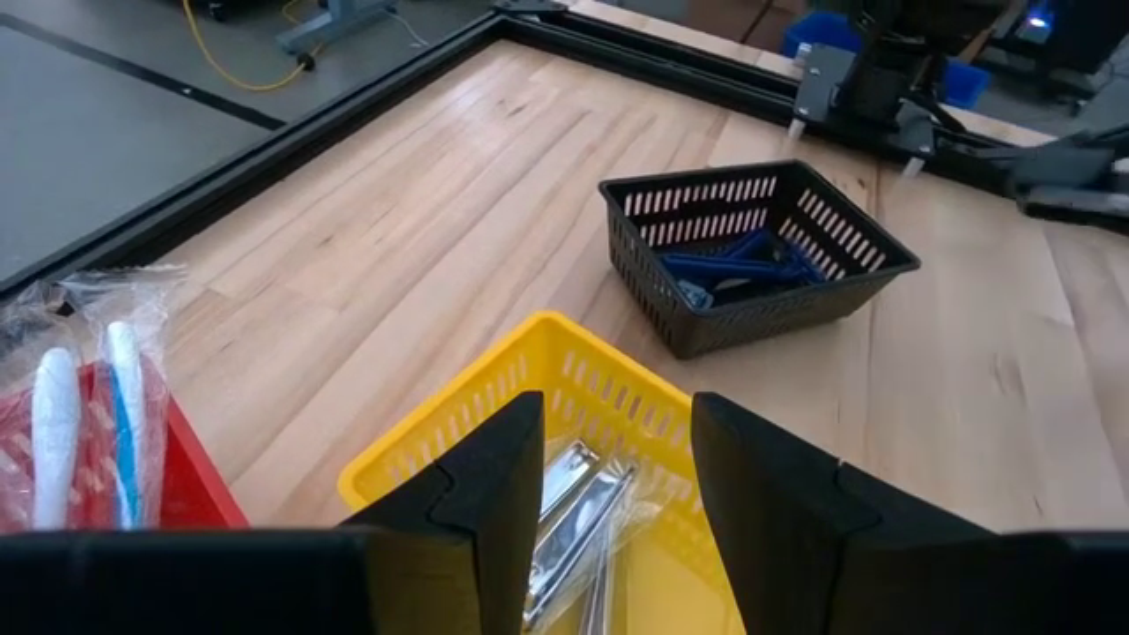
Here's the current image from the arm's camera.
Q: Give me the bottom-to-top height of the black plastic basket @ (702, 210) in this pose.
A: 0.051m
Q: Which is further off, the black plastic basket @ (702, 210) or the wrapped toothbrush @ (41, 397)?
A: the black plastic basket
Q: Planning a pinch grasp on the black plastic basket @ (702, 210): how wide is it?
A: 0.158m
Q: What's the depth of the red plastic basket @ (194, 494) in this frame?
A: 0.178m
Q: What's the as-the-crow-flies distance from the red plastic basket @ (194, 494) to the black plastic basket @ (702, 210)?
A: 0.306m
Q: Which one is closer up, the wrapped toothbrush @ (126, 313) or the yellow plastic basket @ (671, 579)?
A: the wrapped toothbrush
